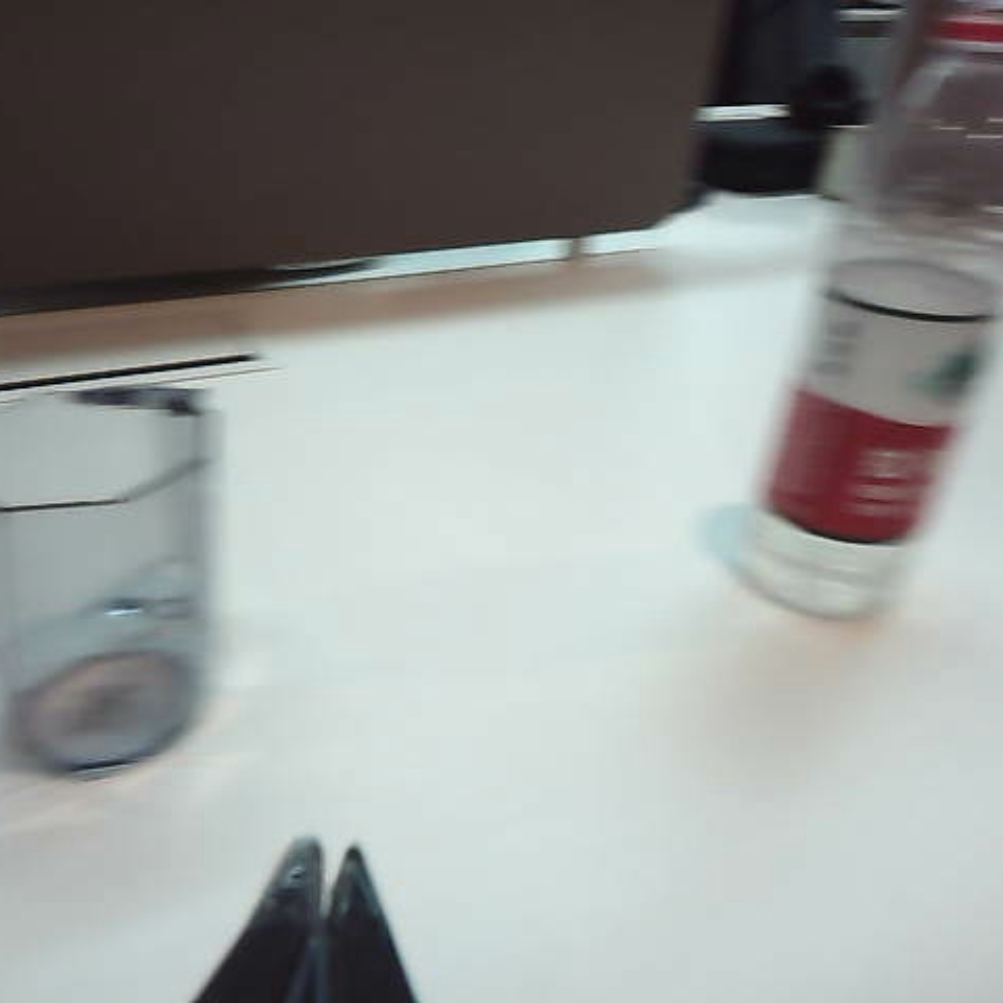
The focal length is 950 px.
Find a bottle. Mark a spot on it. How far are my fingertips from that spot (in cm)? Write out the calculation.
Where the fingertips would meet: at (330, 884), depth ~ 9.5 cm
Bottle: at (937, 235), depth ~ 31.1 cm
Ahead = object depth - fingertip depth = 31.1 - 9.5 = 21.6 cm
Right of the fingertips ~ 17.7 cm
Down from the fingertips ~ -12.6 cm
Straight-line distance = sqrt(ahead**2 + right**2 + down**2) = sqrt(21.6**2 + 17.7**2 + (-12.6)**2) = 30.6 cm
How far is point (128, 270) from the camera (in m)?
0.666
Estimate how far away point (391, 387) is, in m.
0.579
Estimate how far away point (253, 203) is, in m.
0.674
